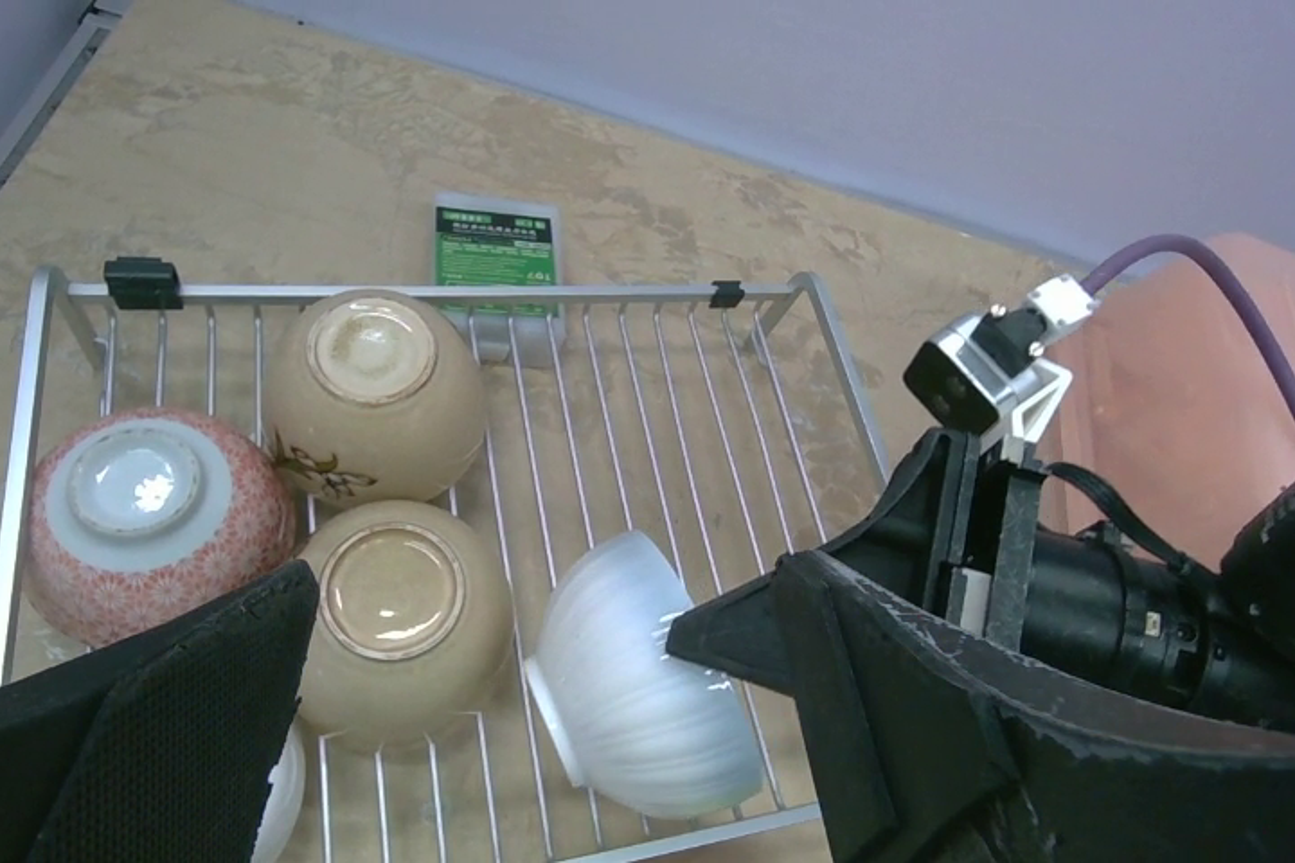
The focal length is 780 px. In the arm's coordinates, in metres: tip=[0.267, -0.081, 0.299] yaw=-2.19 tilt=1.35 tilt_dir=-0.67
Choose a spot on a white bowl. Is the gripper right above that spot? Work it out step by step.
White bowl: pixel (641, 714)
Where the gripper would land: (447, 736)
Error right in the picture ≈ 0.058 m
Error up in the picture ≈ -0.003 m
Picture right, in the arm's axes = (cos(yaw), sin(yaw)) = (cos(-2.19), sin(-2.19)) = (-0.580, -0.814)
Picture up, in the arm's axes = (-sin(yaw), cos(yaw)) = (0.814, -0.580)
Move = error right · picture right + error up · picture up = 0.058 · (-0.580, -0.814) + (-0.003) · (0.814, -0.580) = (-0.036, -0.045) m
New position = tip + move = (0.267, -0.081) + (-0.036, -0.045) = (0.231, -0.126) m
Distance to move = √((-0.036)² + (-0.045)²) = 0.058 m
Lined up (within 0.02 m)? 0.058 ≥ 0.02, so no
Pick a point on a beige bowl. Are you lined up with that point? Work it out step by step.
Beige bowl: pixel (371, 394)
Where the gripper would land: (447, 736)
Error right in the picture ≈ -0.053 m
Error up in the picture ≈ 0.136 m
Picture right, in the arm's axes = (cos(yaw), sin(yaw)) = (cos(-2.19), sin(-2.19)) = (-0.580, -0.814)
Picture up, in the arm's axes = (-sin(yaw), cos(yaw)) = (0.814, -0.580)
Move = error right · picture right + error up · picture up = -0.053 · (-0.580, -0.814) + 0.136 · (0.814, -0.580) = (0.141, -0.036) m
New position = tip + move = (0.267, -0.081) + (0.141, -0.036) = (0.408, -0.117) m
Distance to move = √(0.141² + (-0.036)²) = 0.146 m
Lined up (within 0.02 m)? 0.146 ≥ 0.02, so no
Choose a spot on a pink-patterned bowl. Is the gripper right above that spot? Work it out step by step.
Pink-patterned bowl: pixel (159, 498)
Where the gripper would land: (447, 736)
Error right in the picture ≈ -0.128 m
Error up in the picture ≈ 0.078 m
Picture right, in the arm's axes = (cos(yaw), sin(yaw)) = (cos(-2.19), sin(-2.19)) = (-0.580, -0.814)
Picture up, in the arm's axes = (-sin(yaw), cos(yaw)) = (0.814, -0.580)
Move = error right · picture right + error up · picture up = -0.128 · (-0.580, -0.814) + 0.078 · (0.814, -0.580) = (0.138, 0.059) m
New position = tip + move = (0.267, -0.081) + (0.138, 0.059) = (0.405, -0.022) m
Distance to move = √(0.138² + 0.059²) = 0.150 m
Lined up (within 0.02 m)? 0.150 ≥ 0.02, so no
